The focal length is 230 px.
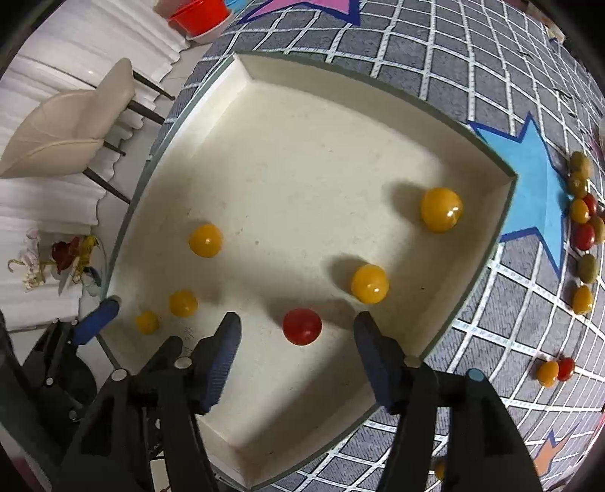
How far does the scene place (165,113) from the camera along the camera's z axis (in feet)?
3.021

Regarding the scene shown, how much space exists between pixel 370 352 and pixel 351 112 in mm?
145

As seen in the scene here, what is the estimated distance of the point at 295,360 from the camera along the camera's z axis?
0.459ft

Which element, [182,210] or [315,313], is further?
[182,210]

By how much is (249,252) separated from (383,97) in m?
0.129

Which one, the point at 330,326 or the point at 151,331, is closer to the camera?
the point at 330,326

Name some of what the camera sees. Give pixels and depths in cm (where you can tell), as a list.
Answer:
- cream square tray [302,151]: 14.2 cm
- red tomato [302,326]: 12.1 cm
- blue star [529,177]

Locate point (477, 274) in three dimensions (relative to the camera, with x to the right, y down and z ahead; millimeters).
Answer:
(84, 8, 84)

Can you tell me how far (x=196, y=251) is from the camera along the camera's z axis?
0.141m

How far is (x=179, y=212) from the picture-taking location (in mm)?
168

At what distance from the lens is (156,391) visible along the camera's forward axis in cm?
6.1

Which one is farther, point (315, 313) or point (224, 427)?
point (224, 427)

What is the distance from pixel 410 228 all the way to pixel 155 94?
146.0cm

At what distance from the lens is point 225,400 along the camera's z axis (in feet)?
0.510

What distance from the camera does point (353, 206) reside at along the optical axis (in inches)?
5.22

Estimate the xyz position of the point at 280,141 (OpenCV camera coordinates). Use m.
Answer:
(-0.011, -0.080, 0.146)

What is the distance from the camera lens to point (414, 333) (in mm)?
114

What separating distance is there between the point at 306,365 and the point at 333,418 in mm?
44
